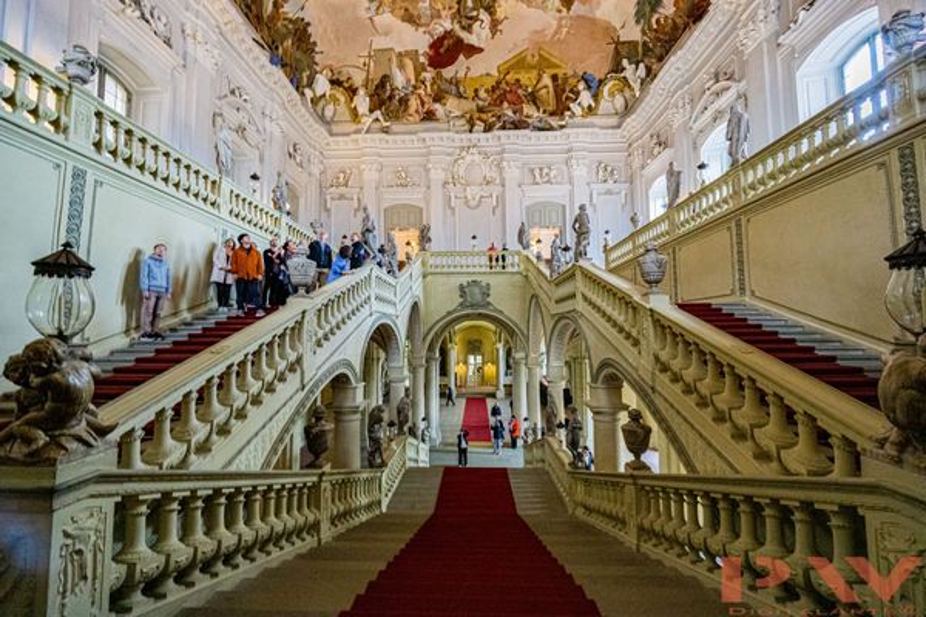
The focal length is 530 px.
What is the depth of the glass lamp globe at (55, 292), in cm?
202.3
